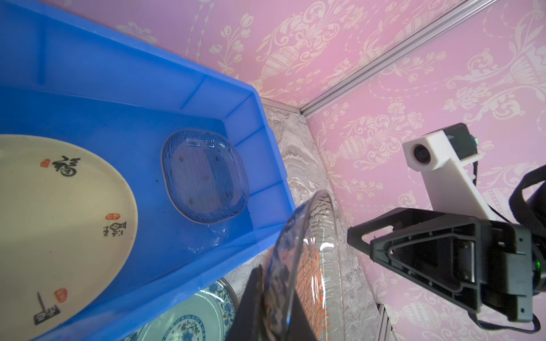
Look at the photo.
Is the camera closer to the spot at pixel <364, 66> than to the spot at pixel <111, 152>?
No.
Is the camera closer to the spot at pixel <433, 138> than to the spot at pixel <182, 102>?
Yes.
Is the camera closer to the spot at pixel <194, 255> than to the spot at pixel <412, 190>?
Yes.
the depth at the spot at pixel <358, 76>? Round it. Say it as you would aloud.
Sixty-six centimetres.
